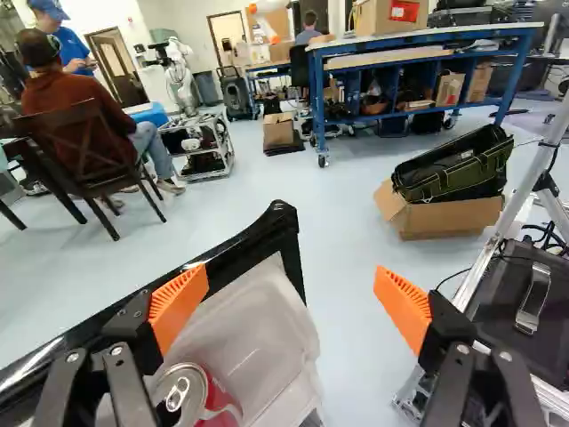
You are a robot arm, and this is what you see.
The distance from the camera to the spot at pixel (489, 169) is 96 centimetres.
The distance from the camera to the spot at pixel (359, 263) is 116 centimetres.
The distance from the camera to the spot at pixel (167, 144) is 211 centimetres.
